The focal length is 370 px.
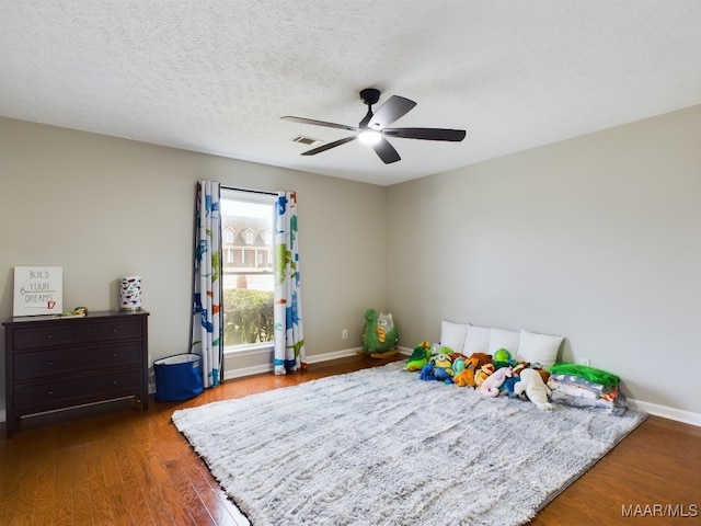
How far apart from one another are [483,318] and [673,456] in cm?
214

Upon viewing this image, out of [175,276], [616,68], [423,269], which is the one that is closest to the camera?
[616,68]

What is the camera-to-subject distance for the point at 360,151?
4.00 m

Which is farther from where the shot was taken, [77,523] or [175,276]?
[175,276]

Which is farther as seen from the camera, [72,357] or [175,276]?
[175,276]

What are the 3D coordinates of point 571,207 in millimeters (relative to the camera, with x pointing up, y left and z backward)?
(553, -2208, -3684)

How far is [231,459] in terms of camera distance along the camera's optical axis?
2426 millimetres

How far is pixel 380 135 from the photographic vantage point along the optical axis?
2641mm

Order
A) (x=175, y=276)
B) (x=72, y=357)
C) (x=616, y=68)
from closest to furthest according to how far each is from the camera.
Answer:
(x=616, y=68), (x=72, y=357), (x=175, y=276)

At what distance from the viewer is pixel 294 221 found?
465 cm

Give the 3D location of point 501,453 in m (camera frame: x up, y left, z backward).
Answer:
(-1.28, -1.02, -2.49)

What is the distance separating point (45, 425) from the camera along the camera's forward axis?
3.02 m

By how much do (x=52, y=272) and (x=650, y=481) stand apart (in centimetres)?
466

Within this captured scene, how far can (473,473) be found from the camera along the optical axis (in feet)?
7.36

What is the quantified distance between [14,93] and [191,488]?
9.88ft

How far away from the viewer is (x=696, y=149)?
2.96 m

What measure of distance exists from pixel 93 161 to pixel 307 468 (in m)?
3.31

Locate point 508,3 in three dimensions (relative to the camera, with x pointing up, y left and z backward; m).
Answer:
(1.26, -0.77, -1.79)

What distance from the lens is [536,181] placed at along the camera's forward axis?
396 centimetres

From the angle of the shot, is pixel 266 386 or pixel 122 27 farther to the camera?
pixel 266 386

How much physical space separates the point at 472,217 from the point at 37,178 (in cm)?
446

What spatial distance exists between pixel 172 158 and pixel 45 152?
1042 millimetres

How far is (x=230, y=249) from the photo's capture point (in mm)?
4383
